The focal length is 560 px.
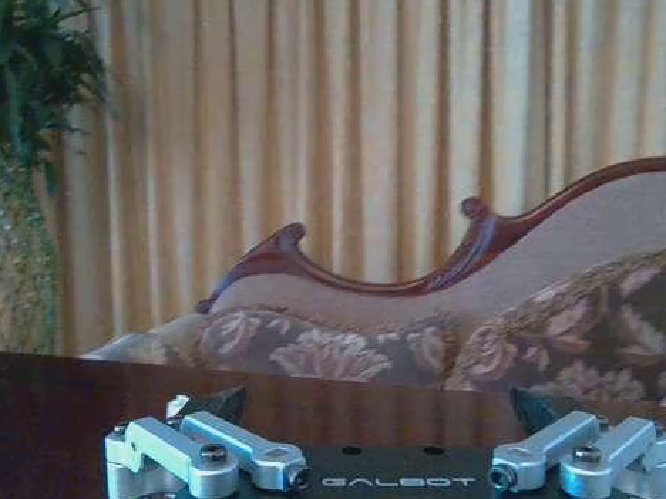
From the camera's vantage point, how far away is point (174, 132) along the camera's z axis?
2451 mm

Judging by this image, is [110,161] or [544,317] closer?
[544,317]

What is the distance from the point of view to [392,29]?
7.033 feet

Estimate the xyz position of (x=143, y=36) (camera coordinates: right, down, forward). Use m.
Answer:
(-0.813, -0.915, 2.443)

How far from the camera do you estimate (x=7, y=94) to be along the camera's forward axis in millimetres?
1780

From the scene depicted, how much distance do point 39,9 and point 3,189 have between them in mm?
610

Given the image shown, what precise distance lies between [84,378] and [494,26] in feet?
6.341

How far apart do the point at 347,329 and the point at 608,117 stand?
126.6 centimetres

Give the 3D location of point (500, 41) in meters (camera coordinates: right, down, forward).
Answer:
(0.605, -0.751, 2.014)

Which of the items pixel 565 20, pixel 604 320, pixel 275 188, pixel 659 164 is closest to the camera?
pixel 604 320

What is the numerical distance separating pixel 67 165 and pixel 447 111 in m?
1.727

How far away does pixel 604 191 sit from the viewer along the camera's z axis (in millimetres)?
1496

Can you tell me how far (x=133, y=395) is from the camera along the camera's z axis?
1.602 feet

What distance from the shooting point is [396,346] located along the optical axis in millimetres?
1475

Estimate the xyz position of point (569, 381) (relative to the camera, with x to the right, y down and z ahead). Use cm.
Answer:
(54.2, 30.3, 124.3)

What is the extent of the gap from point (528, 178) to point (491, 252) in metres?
0.548

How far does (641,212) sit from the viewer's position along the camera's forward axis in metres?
1.435

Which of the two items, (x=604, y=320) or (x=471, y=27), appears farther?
(x=471, y=27)

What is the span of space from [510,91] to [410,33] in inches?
17.43

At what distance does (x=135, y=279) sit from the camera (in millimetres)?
2566

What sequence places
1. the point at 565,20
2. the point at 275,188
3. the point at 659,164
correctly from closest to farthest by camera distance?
the point at 659,164 < the point at 565,20 < the point at 275,188

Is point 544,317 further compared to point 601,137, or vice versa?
point 601,137

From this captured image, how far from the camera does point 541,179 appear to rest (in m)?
2.040
